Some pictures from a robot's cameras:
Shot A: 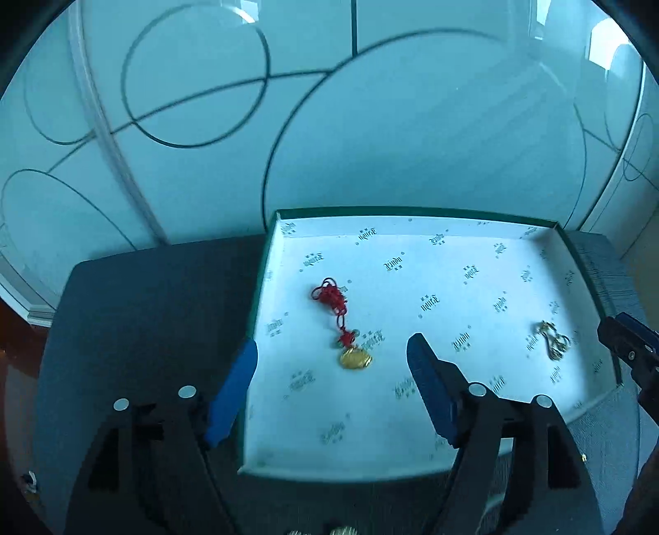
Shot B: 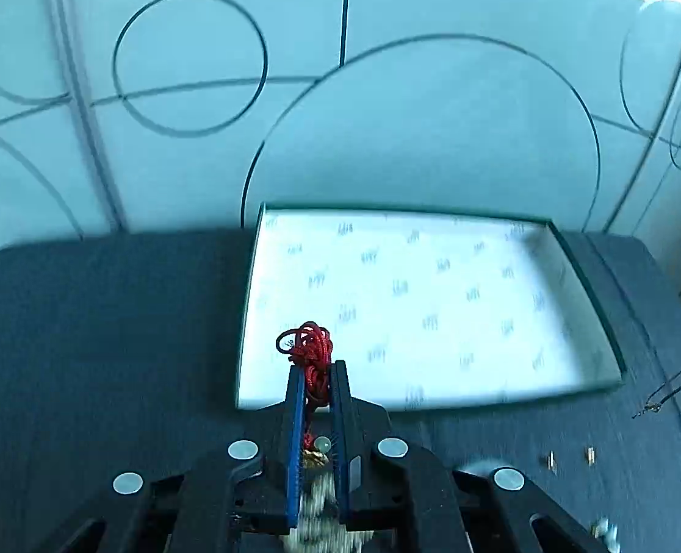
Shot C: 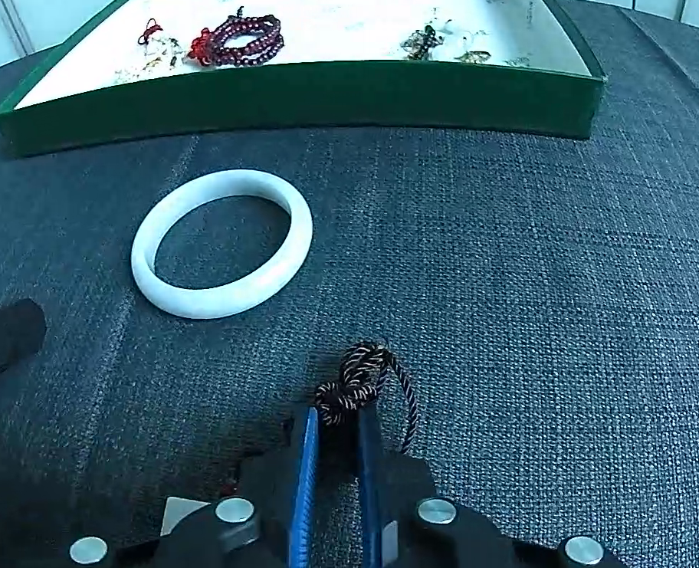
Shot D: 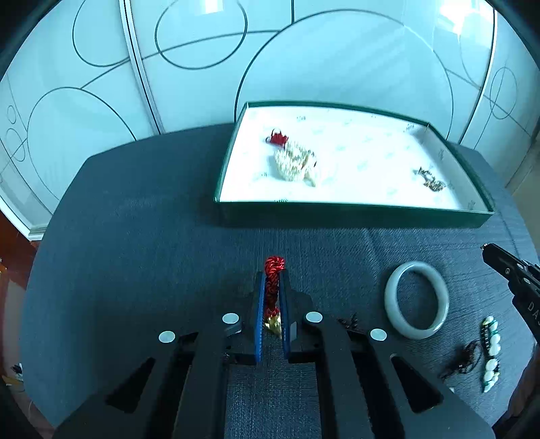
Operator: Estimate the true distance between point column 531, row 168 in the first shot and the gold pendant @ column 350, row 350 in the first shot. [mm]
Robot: approximately 307 millimetres
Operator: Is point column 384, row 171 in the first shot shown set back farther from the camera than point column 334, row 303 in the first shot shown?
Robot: yes
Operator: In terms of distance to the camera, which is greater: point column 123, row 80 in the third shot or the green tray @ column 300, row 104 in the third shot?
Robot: point column 123, row 80 in the third shot
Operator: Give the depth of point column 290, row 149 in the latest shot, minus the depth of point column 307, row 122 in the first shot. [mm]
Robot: 37 millimetres
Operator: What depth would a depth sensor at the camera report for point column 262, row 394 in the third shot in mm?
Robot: approximately 137 millimetres
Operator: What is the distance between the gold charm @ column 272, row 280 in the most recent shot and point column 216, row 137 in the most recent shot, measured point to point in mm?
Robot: approximately 252 millimetres
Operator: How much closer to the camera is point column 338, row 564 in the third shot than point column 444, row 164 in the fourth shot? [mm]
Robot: 134 millimetres
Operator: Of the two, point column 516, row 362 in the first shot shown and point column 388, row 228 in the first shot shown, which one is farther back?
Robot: point column 388, row 228 in the first shot shown
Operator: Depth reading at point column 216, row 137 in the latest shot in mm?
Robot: approximately 286 millimetres
